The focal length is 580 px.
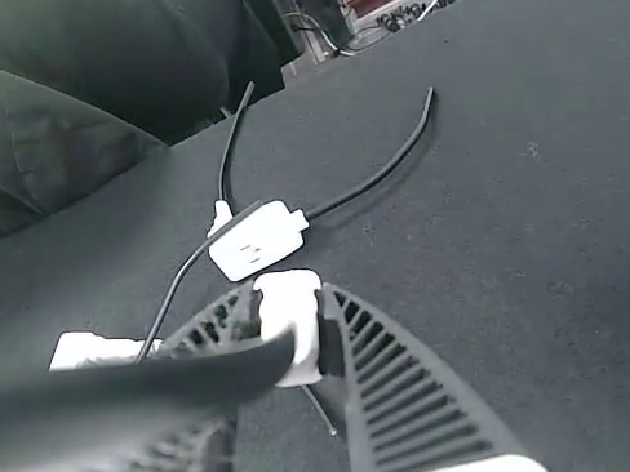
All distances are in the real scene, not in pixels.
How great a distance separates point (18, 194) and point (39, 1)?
5.81 inches

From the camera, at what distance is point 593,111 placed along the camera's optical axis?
0.999 ft

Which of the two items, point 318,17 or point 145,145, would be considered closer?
point 145,145

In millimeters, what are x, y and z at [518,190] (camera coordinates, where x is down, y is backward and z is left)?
(-23, -297, -104)

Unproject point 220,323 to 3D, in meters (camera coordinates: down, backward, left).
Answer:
(0.018, -0.119, 0.019)

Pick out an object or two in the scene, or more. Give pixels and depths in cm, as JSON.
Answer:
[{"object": "small white plug", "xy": [285, 324], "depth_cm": 12.2}]

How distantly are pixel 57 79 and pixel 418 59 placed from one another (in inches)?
11.24

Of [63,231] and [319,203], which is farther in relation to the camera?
[63,231]

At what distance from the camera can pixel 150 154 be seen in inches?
18.49

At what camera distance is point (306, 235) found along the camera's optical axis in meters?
0.343

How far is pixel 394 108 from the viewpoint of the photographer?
0.373 m

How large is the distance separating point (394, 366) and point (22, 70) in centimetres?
44.2

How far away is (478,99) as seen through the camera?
13.57 inches

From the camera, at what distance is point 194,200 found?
409mm

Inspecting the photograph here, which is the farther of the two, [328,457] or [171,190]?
[171,190]

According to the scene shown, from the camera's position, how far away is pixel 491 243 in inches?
11.30

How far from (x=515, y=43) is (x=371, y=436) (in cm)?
32.8

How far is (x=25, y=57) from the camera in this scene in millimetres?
447
